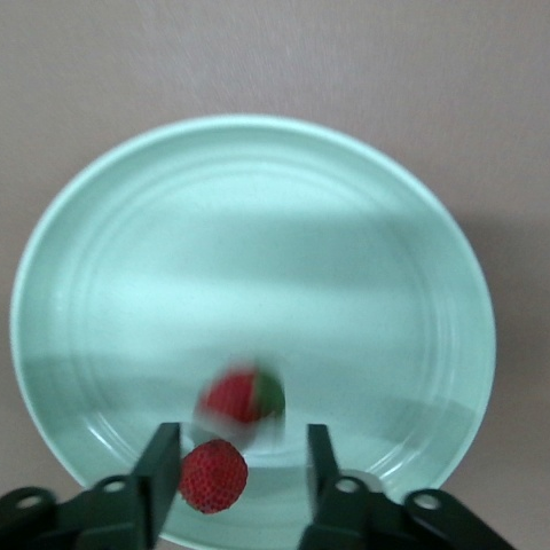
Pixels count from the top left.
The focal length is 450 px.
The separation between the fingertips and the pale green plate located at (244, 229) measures 9 cm.
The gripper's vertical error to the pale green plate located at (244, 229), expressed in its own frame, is 8 cm up.
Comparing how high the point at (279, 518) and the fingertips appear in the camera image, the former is lower.
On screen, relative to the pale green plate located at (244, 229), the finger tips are lower.
